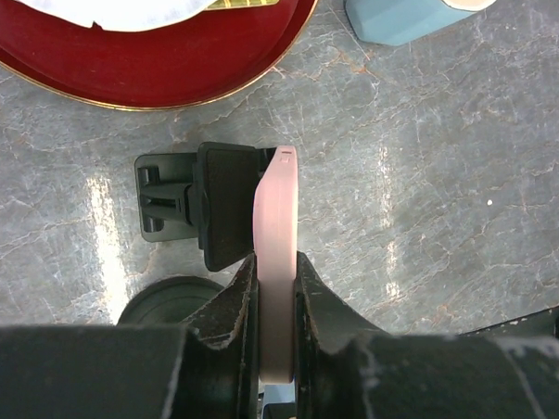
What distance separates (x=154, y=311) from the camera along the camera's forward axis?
289mm

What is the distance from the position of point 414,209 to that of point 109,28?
1.025 feet

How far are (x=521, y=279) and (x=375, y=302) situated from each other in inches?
8.21

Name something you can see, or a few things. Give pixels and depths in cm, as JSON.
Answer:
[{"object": "black square-based phone stand", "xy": [189, 206], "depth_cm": 20.5}]

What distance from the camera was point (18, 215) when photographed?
0.880ft

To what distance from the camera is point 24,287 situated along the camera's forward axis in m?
0.274

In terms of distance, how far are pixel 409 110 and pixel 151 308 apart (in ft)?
0.997

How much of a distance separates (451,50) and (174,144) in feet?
0.982

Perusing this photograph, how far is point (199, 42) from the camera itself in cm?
29.1

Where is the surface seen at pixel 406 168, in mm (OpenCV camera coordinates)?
(130, -42, 372)

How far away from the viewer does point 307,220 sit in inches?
13.46

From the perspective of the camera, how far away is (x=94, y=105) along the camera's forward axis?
25.4 centimetres

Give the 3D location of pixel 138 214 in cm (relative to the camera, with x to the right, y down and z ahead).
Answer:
(-11.4, 0.4, 29.4)

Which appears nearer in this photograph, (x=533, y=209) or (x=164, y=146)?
(x=164, y=146)

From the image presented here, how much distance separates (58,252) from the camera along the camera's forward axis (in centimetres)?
27.9

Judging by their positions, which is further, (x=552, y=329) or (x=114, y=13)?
(x=552, y=329)

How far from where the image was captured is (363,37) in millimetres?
328

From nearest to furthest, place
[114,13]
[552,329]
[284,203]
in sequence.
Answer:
[284,203] → [114,13] → [552,329]
